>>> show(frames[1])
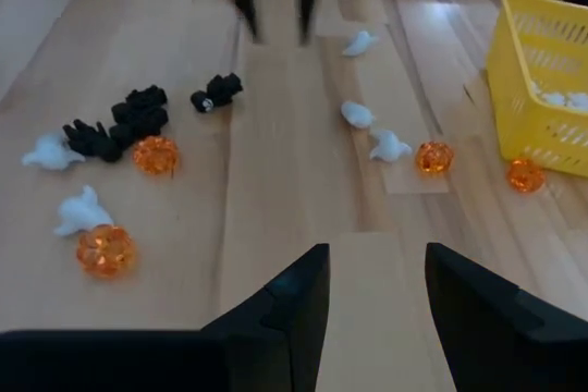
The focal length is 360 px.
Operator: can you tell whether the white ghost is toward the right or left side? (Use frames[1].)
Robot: Left
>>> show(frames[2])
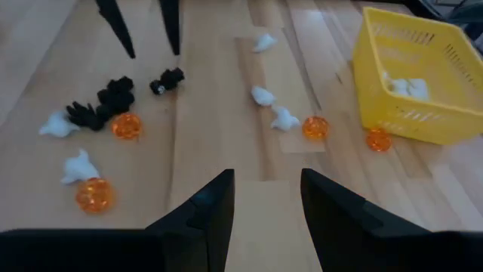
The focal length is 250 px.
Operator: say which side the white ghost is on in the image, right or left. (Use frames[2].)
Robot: Left
